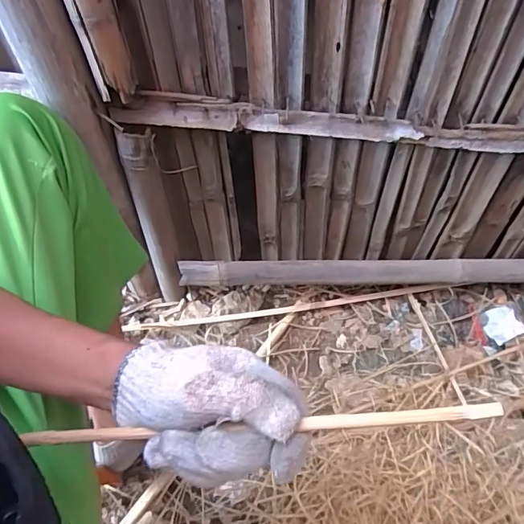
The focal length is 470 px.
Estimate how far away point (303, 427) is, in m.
0.32
